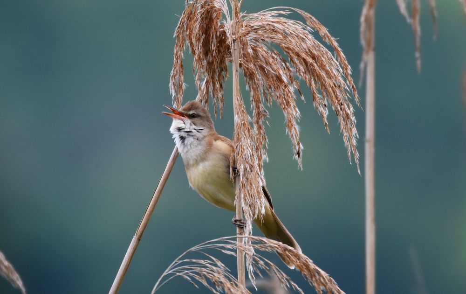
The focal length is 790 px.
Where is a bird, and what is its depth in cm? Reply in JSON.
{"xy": [216, 167], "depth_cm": 65.6}
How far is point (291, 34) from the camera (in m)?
0.530
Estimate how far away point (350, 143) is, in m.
0.507
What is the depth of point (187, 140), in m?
0.669
